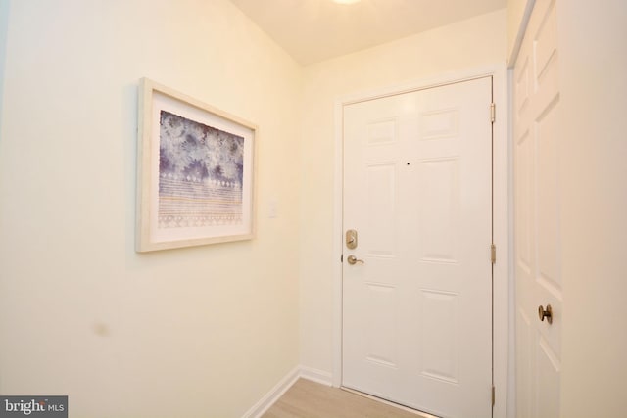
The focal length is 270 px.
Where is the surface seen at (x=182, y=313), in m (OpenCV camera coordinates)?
(-0.60, 0.48, 1.23)

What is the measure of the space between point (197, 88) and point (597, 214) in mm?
1521

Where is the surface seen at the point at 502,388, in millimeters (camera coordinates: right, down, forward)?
(1044, 993, 1479)

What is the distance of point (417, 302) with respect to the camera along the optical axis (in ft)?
5.61

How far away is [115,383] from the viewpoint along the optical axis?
38.8 inches

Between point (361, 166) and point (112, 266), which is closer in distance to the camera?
point (112, 266)

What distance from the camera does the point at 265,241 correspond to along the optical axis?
5.78 feet

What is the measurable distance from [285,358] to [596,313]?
1.78 meters

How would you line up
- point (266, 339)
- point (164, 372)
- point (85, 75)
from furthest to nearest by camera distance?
point (266, 339) → point (164, 372) → point (85, 75)

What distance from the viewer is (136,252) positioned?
105 centimetres

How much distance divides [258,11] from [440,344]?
227 cm

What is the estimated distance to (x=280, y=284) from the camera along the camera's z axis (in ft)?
6.24

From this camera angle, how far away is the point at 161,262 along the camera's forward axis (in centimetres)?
114

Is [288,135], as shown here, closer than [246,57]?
No

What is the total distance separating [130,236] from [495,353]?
1.93 metres

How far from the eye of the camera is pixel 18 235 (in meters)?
0.77

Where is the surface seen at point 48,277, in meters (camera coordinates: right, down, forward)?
(-0.82, 0.21, 0.83)

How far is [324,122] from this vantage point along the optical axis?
6.69 ft

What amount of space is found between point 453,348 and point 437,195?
929 millimetres

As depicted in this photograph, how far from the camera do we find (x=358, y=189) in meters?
1.91

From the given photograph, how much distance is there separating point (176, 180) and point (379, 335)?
158cm

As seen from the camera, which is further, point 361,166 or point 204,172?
point 361,166

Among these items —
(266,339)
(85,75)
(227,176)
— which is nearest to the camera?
(85,75)
